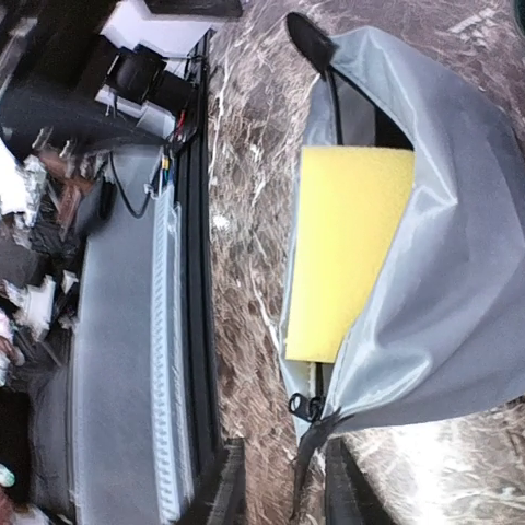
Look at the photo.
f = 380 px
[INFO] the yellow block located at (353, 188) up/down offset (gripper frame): Up 5.3 centimetres
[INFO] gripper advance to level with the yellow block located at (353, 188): 7.6 centimetres
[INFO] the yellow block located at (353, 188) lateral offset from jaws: Right 2.6 centimetres
